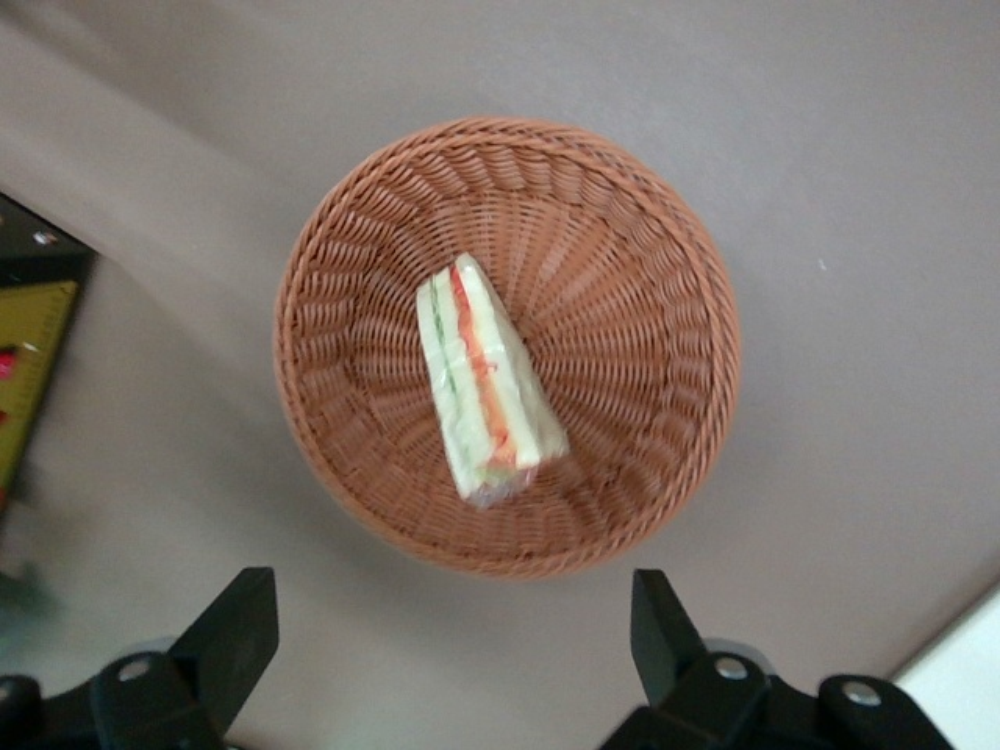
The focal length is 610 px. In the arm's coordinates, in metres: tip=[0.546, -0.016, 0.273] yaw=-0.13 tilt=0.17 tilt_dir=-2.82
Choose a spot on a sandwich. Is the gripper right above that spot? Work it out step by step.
Sandwich: pixel (486, 382)
Going straight down, the gripper lands at: (528, 402)
Gap right in the picture ~ -0.024 m
Gap up in the picture ~ 0.011 m
Picture right, in the arm's axes = (cos(yaw), sin(yaw)) = (cos(-0.13), sin(-0.13)) = (0.992, -0.130)
Picture up, in the arm's axes = (-sin(yaw), cos(yaw)) = (0.130, 0.992)
Move = gap right * picture right + gap up * picture up = -0.024 * (0.992, -0.130) + 0.011 * (0.130, 0.992) = (-0.022, 0.014) m
New position = tip + move = (0.546, -0.016) + (-0.022, 0.014) = (0.524, -0.002) m
Distance to move = sqrt((-0.022)**2 + 0.014**2) = 0.026 m
Lined up (within 0.02 m)? 0.026 >= 0.02, so no
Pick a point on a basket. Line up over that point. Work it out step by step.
Basket: pixel (657, 297)
Going straight down, the gripper lands at: (528, 402)
Gap right in the picture ~ 0.074 m
Gap up in the picture ~ 0.049 m
Picture right, in the arm's axes = (cos(yaw), sin(yaw)) = (cos(-0.13), sin(-0.13)) = (0.992, -0.130)
Picture up, in the arm's axes = (-sin(yaw), cos(yaw)) = (0.130, 0.992)
Move = gap right * picture right + gap up * picture up = 0.074 * (0.992, -0.130) + 0.049 * (0.130, 0.992) = (0.080, 0.039) m
New position = tip + move = (0.546, -0.016) + (0.080, 0.039) = (0.626, 0.023) m
Distance to move = sqrt(0.080**2 + 0.039**2) = 0.089 m
Lined up before the move (within 0.02 m)? 0.089 >= 0.02, so no
